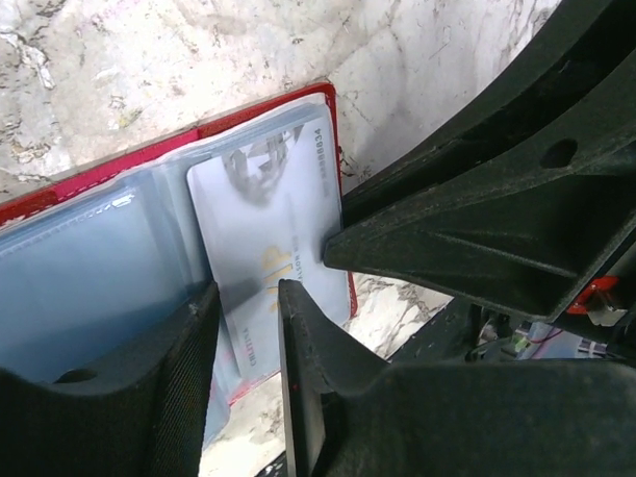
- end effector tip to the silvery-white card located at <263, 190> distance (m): 0.033
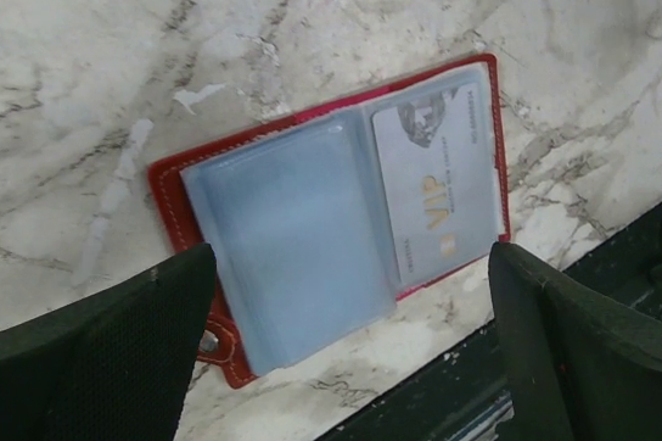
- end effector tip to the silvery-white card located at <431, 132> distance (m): 0.098
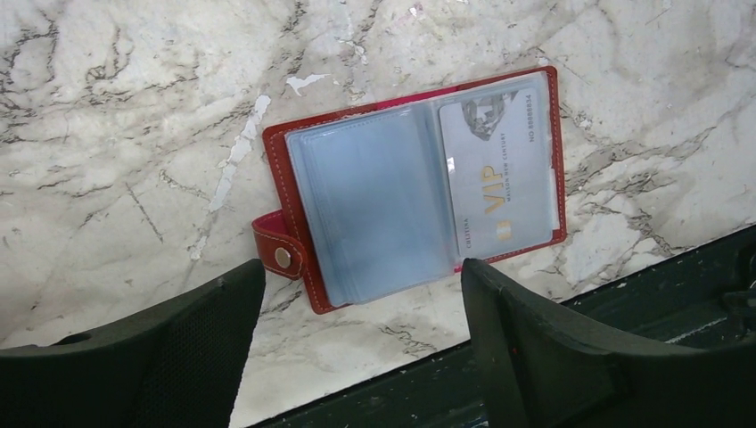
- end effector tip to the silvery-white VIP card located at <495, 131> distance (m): 0.108
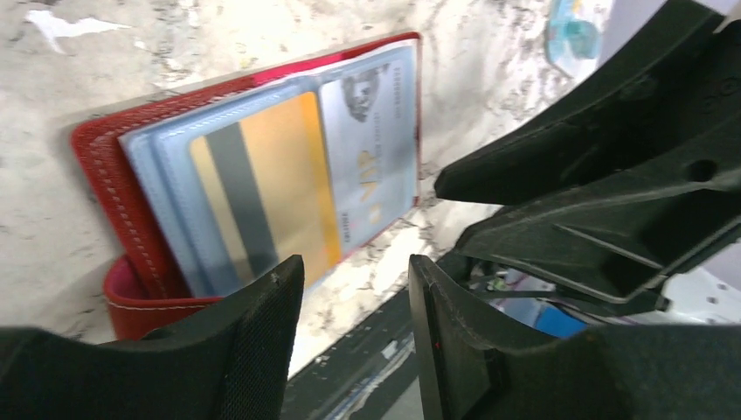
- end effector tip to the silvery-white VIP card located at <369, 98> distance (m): 0.074
